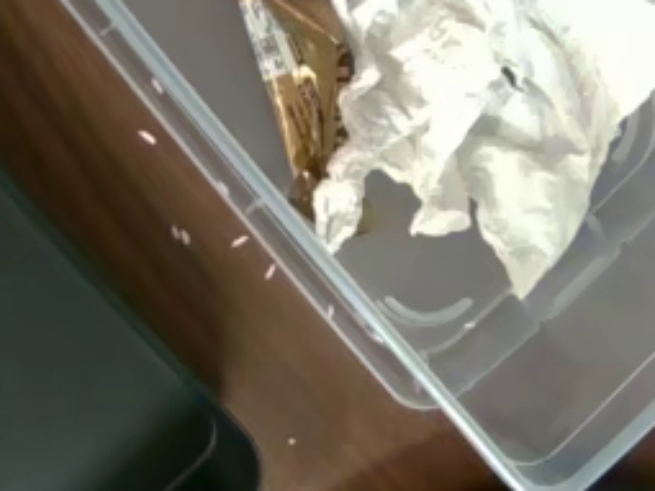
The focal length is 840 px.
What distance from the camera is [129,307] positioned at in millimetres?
317

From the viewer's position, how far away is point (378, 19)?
11.70 inches

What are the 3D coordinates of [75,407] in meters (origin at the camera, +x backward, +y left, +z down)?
(-0.319, 0.094, 0.060)

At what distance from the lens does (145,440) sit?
0.329 metres

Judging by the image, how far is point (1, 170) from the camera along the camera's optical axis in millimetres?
294

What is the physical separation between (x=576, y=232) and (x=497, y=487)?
0.121 m

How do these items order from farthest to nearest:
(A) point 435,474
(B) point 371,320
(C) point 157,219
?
(A) point 435,474 → (C) point 157,219 → (B) point 371,320

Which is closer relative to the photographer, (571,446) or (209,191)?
(571,446)

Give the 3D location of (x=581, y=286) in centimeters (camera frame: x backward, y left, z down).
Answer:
(-36.5, -11.1, 1.8)

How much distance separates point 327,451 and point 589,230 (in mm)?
149

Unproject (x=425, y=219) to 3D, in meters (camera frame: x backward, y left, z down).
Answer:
(-0.323, -0.038, -0.010)

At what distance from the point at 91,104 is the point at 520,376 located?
0.199 metres

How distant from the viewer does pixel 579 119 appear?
34.0 cm

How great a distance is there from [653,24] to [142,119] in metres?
0.202

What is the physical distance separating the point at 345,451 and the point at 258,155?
0.426ft

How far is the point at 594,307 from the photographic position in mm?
352

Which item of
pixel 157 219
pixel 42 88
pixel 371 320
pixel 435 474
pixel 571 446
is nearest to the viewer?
pixel 371 320

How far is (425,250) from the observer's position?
34.6 centimetres

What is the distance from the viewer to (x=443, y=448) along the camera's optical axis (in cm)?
37.1

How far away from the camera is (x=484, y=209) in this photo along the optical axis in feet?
1.105

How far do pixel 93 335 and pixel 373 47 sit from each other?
148 millimetres

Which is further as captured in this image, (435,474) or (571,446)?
(435,474)

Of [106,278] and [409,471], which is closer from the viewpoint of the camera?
[106,278]
